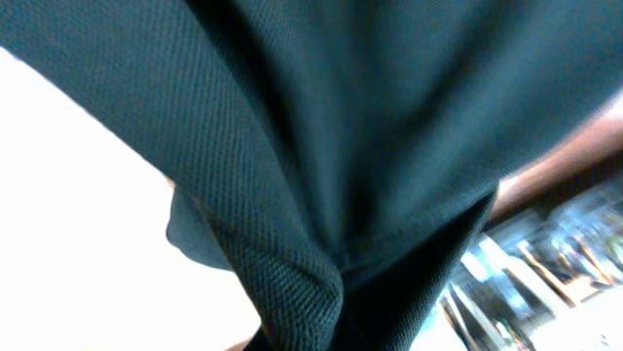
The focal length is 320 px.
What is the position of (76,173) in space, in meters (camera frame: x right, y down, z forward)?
(-0.075, -0.001, 0.100)

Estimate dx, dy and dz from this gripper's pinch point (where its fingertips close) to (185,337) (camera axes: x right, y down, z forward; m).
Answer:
(-0.076, 0.065, 0.096)

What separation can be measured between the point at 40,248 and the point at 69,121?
5.6cm

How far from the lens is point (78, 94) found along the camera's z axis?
7.9 centimetres

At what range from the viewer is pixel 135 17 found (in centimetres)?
7.4

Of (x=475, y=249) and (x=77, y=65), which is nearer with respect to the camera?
(x=77, y=65)

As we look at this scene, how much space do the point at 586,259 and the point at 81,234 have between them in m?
0.33

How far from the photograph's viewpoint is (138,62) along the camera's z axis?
7.7 cm

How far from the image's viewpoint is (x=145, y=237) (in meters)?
0.13

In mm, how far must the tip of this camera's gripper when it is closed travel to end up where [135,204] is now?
71

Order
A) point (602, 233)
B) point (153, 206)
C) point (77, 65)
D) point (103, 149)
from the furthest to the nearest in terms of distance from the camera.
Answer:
1. point (602, 233)
2. point (153, 206)
3. point (103, 149)
4. point (77, 65)

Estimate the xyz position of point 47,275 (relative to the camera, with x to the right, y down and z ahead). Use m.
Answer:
(-0.103, 0.039, 0.122)

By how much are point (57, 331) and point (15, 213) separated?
7.9 centimetres

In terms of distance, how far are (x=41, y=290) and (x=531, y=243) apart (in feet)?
0.96

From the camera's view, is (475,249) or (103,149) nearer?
(103,149)

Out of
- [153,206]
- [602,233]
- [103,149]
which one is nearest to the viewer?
[103,149]

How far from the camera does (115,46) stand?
7.6 centimetres

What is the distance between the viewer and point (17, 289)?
12.0 cm

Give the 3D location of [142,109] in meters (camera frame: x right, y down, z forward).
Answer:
(-0.043, -0.017, 0.080)

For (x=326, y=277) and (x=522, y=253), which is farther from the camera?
(x=522, y=253)

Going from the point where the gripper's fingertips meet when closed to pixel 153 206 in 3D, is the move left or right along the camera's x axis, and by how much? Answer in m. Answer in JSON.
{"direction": "left", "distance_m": 0.059}

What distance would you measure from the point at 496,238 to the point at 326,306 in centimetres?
20.3

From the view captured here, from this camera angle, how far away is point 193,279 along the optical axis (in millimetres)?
156

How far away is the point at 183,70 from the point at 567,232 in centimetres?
27.7

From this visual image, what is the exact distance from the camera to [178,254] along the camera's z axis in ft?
0.46

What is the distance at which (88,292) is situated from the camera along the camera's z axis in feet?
0.45

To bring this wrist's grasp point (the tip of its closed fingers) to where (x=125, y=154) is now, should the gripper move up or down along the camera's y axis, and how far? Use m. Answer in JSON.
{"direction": "up", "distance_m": 0.041}
